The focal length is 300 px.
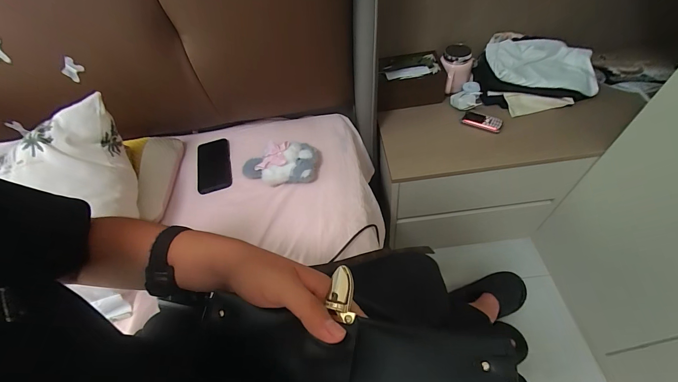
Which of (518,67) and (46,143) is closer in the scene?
(46,143)

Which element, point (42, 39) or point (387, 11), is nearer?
point (42, 39)

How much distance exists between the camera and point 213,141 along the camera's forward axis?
797 mm

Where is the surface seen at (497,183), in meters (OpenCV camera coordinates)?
(0.426, -0.021, 0.805)

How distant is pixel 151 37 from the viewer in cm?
55.8

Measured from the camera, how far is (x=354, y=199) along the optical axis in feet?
2.18

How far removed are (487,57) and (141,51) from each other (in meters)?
0.88

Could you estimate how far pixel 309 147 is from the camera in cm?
69.1

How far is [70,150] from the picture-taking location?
0.51 m

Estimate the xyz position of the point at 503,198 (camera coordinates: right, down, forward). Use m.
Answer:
(0.477, 0.021, 0.866)

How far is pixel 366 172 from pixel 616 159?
2.023 feet

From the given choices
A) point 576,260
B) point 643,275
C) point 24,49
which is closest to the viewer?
point 24,49

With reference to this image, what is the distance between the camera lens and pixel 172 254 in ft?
1.02

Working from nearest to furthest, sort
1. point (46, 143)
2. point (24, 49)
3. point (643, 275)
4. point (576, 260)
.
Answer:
point (46, 143) → point (24, 49) → point (643, 275) → point (576, 260)

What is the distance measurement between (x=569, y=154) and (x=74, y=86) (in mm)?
1136

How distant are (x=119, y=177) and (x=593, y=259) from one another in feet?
3.96

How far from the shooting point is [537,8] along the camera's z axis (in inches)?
34.85

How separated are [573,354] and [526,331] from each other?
12.7 cm

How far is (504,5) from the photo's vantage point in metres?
0.88

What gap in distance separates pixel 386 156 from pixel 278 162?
0.35m

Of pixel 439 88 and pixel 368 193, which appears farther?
pixel 439 88

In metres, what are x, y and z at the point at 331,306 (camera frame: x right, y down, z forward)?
(-0.006, 0.089, 0.229)

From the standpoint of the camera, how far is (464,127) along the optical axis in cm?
83.0
